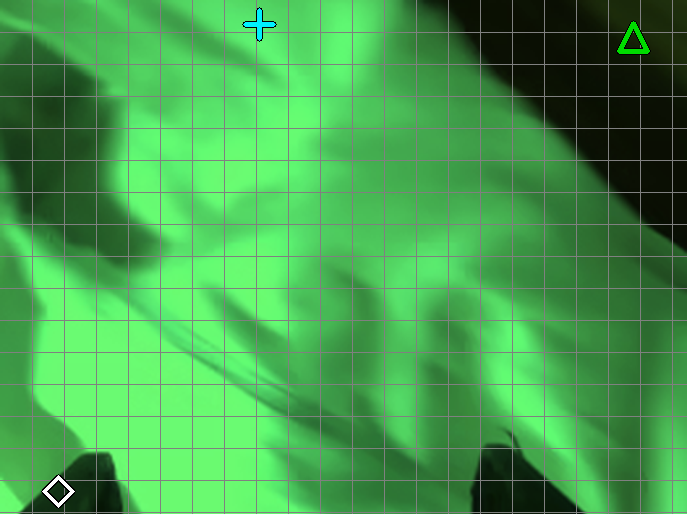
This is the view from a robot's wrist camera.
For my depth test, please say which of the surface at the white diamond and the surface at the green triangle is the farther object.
The surface at the green triangle
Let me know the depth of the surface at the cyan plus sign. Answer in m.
About 0.179 metres
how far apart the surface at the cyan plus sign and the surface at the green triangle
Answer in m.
About 0.115 metres
